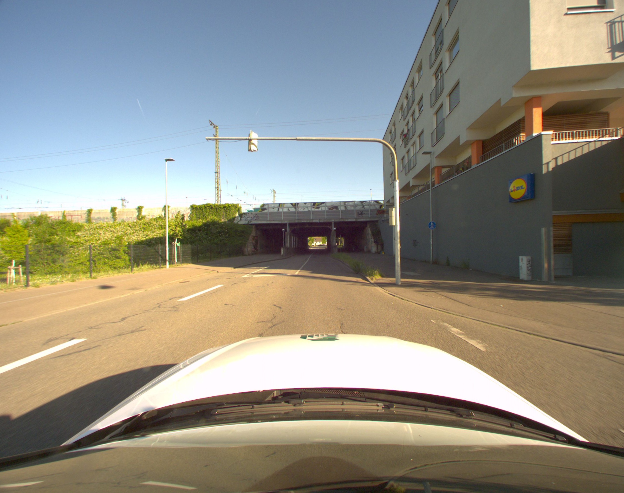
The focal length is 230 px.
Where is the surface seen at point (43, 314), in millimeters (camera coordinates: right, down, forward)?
(-7352, 1843, 6295)

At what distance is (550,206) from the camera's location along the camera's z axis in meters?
9.75

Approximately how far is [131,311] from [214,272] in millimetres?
10081

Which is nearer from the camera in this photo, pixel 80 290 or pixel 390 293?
pixel 390 293

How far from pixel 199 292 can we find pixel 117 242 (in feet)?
92.2

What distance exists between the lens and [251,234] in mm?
38751

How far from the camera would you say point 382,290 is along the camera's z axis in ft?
28.0

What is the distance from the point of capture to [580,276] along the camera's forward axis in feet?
30.7

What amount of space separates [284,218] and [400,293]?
34.3 m

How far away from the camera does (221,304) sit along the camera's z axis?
6.45 meters

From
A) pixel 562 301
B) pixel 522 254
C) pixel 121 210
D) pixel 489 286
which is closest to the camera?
pixel 562 301

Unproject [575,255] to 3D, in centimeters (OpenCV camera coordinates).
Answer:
(1075, 41, 969)

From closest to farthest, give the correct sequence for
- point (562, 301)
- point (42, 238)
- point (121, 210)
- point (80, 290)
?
point (562, 301)
point (80, 290)
point (42, 238)
point (121, 210)

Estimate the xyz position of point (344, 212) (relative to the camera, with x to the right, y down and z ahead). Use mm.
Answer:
(4847, -5491, 40143)

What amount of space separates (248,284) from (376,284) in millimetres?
5394

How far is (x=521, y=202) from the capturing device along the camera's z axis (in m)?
9.82

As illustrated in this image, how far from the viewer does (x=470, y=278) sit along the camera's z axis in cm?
986

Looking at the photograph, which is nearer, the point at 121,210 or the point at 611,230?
the point at 611,230

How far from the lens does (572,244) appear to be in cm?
966

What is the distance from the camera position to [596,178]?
9.53 m

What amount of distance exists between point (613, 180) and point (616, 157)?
0.91 m

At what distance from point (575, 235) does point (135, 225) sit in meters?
49.8
